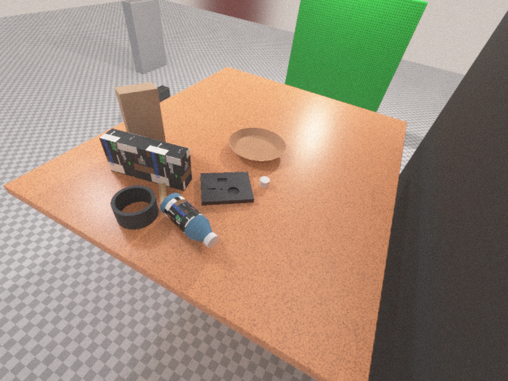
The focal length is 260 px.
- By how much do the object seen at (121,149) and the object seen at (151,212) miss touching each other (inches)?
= 2.3
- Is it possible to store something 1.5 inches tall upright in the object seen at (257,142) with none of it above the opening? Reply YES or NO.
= NO
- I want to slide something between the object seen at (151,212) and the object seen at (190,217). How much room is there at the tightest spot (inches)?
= 0.4
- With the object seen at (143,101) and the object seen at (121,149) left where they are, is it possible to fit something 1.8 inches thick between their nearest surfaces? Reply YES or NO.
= NO
